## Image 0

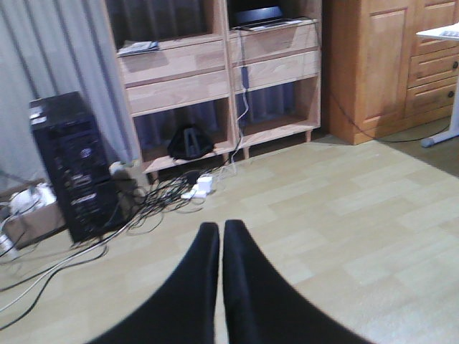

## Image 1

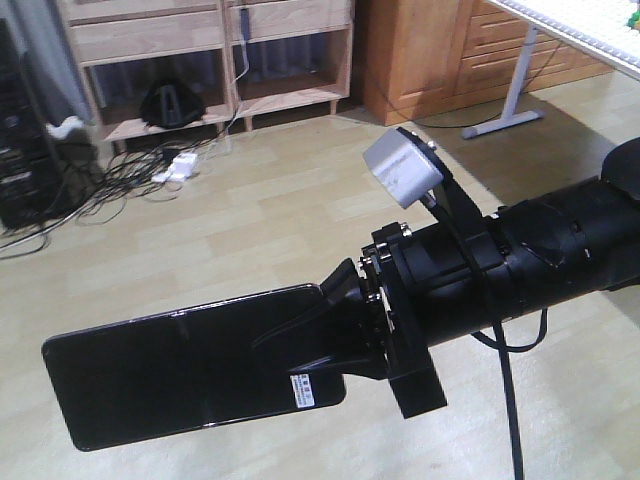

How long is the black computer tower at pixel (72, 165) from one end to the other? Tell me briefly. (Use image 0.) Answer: 0.74 metres or so.
